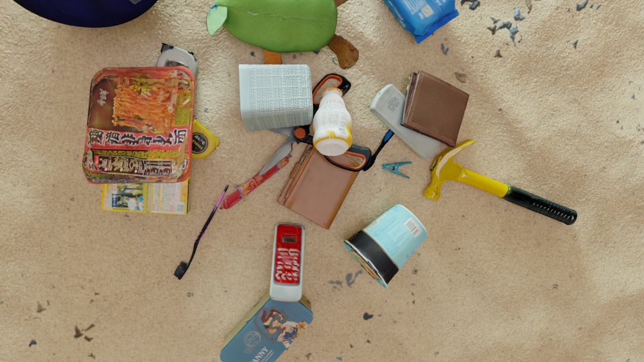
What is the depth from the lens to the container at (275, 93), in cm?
74.2
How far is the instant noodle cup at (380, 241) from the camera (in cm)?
81.7
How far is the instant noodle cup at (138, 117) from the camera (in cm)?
72.1
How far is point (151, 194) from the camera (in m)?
0.762
